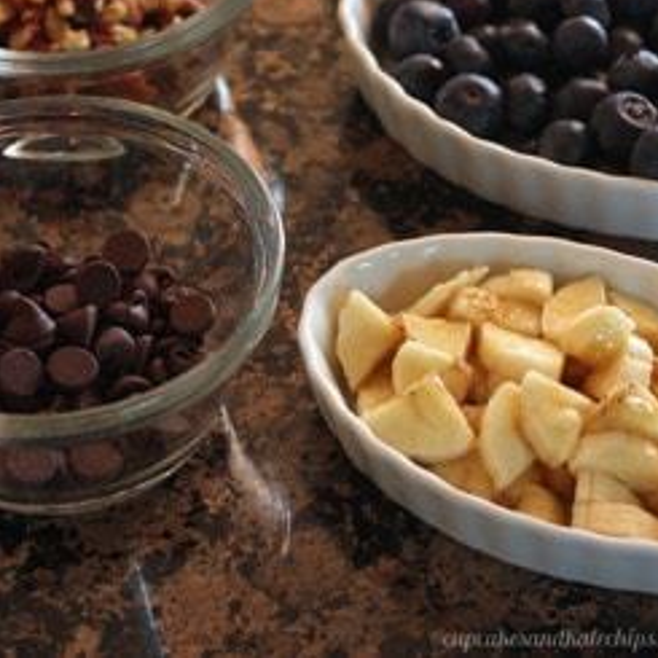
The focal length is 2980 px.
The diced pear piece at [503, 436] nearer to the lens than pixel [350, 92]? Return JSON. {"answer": true}
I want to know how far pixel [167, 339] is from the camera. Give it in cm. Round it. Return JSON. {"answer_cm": 62}
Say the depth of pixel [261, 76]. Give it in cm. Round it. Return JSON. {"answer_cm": 73}
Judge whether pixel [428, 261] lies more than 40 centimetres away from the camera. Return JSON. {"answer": true}
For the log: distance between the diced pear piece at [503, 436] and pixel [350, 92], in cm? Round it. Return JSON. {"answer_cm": 14}
